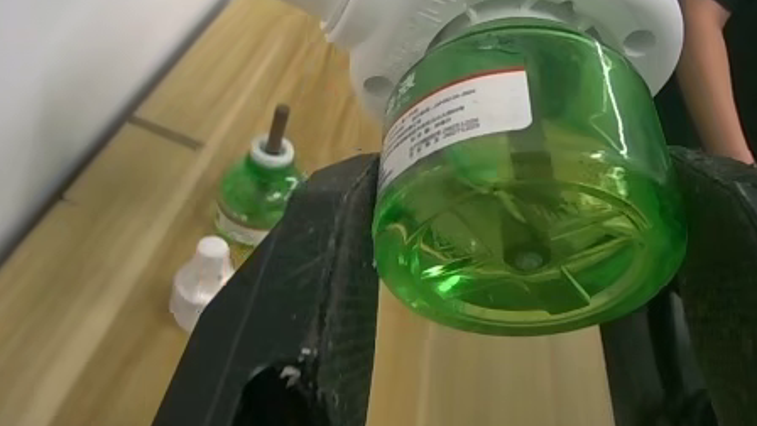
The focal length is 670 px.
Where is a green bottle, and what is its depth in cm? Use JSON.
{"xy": [531, 217], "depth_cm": 8.2}
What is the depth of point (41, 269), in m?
0.29
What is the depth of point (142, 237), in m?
0.32
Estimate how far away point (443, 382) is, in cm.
30.5
